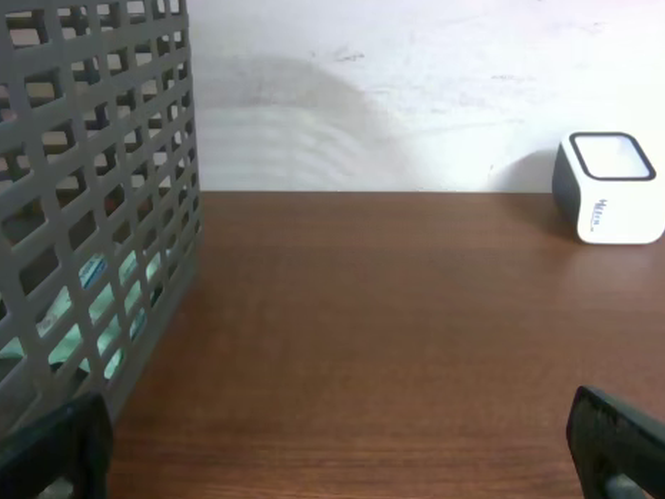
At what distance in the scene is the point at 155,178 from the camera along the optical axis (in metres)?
0.334

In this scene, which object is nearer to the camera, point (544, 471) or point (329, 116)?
point (544, 471)

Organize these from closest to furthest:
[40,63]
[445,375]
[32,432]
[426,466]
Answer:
[32,432] < [40,63] < [426,466] < [445,375]

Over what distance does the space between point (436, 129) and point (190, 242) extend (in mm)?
341

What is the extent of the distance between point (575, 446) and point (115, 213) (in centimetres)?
26.6

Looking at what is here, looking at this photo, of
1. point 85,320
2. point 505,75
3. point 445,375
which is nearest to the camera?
point 85,320

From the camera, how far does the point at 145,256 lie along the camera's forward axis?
330 millimetres

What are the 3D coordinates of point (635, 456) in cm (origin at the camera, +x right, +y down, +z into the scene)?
(4.9, 3.4, 7.3)

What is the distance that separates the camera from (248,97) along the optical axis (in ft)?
1.943

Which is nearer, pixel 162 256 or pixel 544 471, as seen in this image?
pixel 544 471

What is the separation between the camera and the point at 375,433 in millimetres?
297

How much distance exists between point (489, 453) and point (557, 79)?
45.6cm

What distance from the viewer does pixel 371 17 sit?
20.97 inches

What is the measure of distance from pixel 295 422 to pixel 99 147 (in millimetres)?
204

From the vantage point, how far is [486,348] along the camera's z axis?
1.188ft

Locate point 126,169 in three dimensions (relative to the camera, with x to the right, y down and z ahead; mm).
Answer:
(-126, -49, 287)

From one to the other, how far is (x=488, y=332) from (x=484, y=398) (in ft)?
0.238

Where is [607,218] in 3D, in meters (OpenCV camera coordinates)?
(0.287, -0.033, 0.475)

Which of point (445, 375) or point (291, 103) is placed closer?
point (445, 375)

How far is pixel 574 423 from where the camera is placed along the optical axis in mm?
93

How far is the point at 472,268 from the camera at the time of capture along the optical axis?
463 mm

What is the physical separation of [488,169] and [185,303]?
1.370 feet

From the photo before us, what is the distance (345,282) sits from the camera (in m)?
0.447
